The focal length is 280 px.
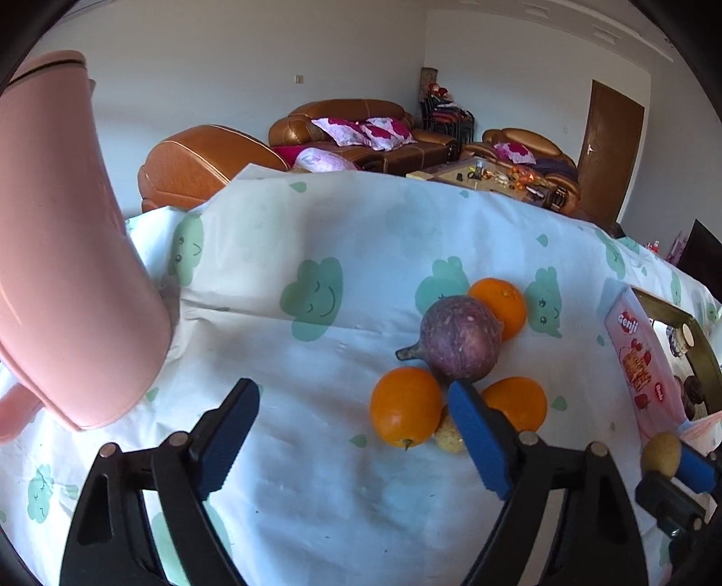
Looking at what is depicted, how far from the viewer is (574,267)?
0.628ft

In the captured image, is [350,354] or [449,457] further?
[350,354]

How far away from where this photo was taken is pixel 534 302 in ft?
0.643

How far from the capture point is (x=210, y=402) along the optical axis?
0.131 m

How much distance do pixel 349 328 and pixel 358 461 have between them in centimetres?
9.1

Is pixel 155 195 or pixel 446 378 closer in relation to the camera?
pixel 446 378

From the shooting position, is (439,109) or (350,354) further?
(439,109)

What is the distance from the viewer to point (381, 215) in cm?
20.2

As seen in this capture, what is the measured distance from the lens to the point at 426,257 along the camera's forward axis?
0.649 ft

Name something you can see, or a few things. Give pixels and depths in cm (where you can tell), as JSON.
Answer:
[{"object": "oranges", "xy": [406, 407], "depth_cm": 11.4}, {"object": "pink jug", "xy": [58, 252]}]

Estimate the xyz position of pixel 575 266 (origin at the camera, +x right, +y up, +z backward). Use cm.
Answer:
(20.4, 3.9, -19.1)

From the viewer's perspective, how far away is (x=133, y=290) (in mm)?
135

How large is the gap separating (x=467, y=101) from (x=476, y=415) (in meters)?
4.657

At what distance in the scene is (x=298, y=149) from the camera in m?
1.158

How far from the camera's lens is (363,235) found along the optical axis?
198mm

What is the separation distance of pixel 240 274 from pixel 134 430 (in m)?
0.137

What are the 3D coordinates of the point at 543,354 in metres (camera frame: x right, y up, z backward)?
(0.141, -0.034, -0.168)

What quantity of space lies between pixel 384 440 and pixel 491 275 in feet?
0.490
